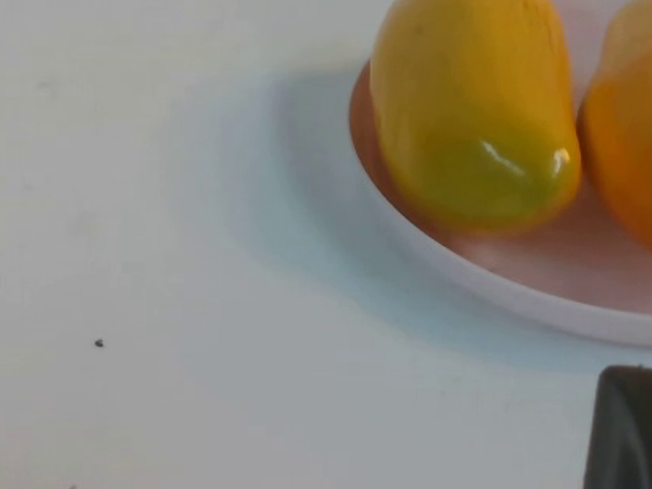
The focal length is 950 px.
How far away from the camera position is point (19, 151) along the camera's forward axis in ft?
1.164

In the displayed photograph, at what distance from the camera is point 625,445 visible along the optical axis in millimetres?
93

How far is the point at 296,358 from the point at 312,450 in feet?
0.106

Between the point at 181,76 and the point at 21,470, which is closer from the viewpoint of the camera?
the point at 21,470

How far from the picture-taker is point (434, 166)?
284 mm

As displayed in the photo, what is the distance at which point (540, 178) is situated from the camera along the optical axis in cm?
27.2

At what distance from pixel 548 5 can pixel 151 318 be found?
0.537ft

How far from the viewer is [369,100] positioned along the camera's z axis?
33.6 cm

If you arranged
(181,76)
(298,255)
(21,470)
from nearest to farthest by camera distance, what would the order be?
(21,470)
(298,255)
(181,76)

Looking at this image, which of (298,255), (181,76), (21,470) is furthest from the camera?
(181,76)

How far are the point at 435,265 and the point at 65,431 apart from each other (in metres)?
0.118

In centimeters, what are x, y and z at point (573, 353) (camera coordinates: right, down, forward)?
(7.1, 3.1, 27.7)

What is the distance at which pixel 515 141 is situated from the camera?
27.2 cm

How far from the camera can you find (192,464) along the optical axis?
253mm

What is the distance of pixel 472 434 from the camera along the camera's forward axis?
0.846 ft

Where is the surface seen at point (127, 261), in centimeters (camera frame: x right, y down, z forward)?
(-6.5, 0.6, 31.0)

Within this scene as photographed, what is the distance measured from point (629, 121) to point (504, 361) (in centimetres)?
8.0

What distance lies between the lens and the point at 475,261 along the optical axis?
0.299 m

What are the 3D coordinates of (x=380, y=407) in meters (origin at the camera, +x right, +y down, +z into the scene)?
(0.015, 0.045, 0.265)

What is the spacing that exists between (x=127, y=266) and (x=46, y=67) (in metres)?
0.130

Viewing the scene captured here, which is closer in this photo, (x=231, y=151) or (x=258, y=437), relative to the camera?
(x=258, y=437)

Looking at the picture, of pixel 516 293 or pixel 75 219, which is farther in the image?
pixel 75 219

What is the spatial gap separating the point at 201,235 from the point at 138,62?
0.373 ft
